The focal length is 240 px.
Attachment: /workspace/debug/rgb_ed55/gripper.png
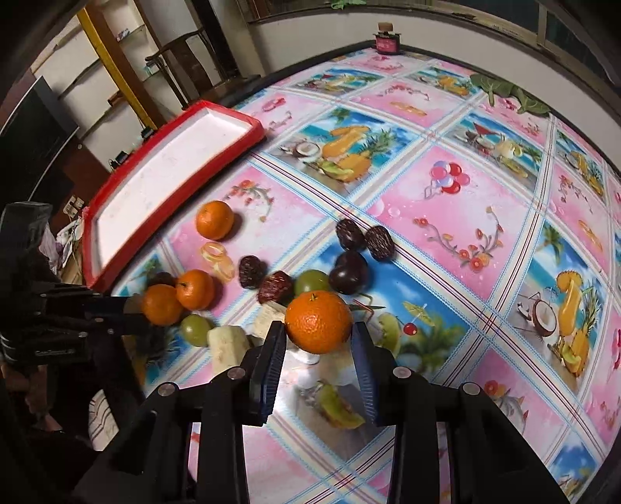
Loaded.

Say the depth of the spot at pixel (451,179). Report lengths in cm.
19.3 cm

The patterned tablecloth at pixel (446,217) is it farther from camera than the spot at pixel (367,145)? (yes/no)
no

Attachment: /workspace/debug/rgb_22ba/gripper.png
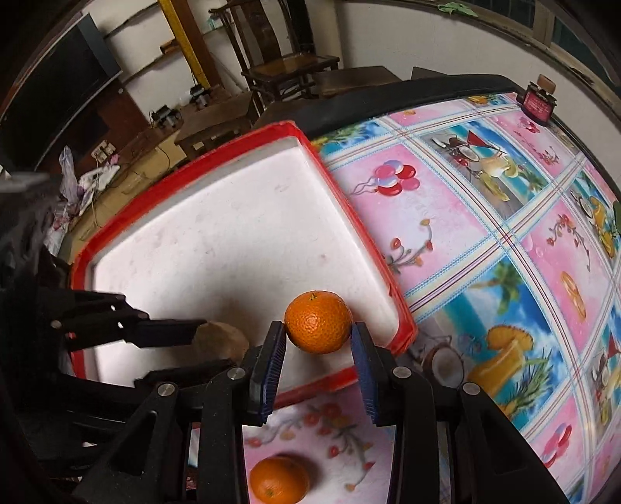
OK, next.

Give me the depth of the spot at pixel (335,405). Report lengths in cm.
13.1 cm

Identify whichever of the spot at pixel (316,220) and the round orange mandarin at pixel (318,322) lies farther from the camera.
the spot at pixel (316,220)

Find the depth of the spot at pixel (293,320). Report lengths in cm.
11.9 cm

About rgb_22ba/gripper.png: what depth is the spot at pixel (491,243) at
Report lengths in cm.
15.4 cm

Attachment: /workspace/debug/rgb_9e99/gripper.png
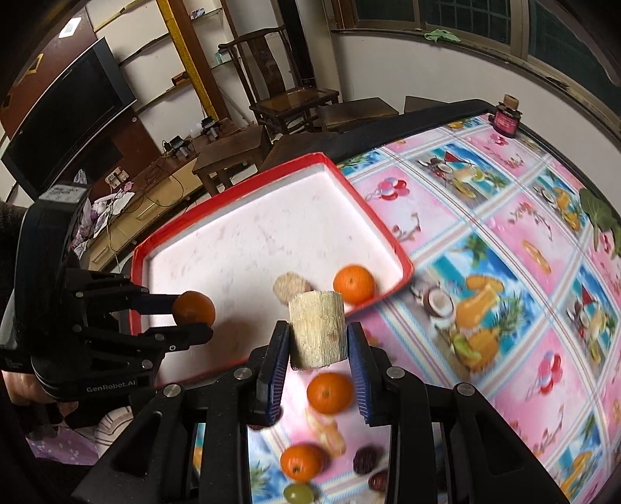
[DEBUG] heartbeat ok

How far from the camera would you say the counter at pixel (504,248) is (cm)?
21.3 cm

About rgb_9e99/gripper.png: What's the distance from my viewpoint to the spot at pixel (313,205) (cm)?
28.1 cm

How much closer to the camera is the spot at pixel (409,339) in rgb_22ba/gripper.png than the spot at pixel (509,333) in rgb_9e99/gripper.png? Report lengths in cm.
5.6 cm

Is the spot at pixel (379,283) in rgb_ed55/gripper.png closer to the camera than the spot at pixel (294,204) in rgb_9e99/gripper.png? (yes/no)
yes

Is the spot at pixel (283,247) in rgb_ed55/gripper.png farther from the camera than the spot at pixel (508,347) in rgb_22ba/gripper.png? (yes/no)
yes

